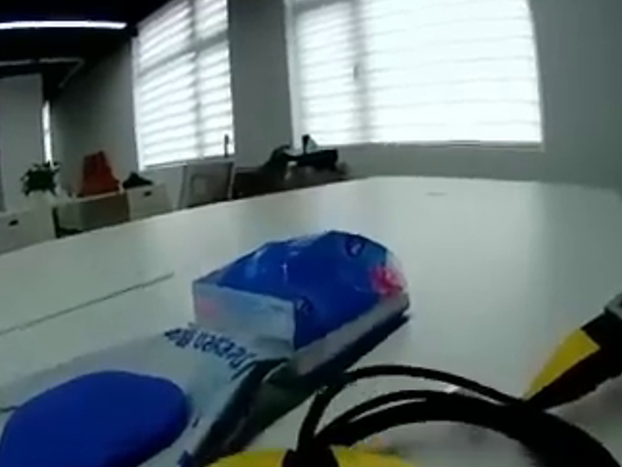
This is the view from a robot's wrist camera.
[request] Which would the camera see as farther away: the spot at 288,75 or the white table @ 519,250?
[reply] The more distant is the spot at 288,75.
[request] Which would the camera see as farther away: the spot at 31,323 or the spot at 603,245?
[reply] The more distant is the spot at 603,245.
[request] Which would the camera see as farther away: the spot at 573,193 or the spot at 110,302?
[reply] The more distant is the spot at 573,193.
[request] Are the camera and the spot at 346,8 separated by more than 51 in? Answer yes or no.
[reply] Yes
[request] What's the distance from my viewpoint to the spot at 325,118? No need to be exact.
[reply] The spot at 325,118 sits about 108 in away.
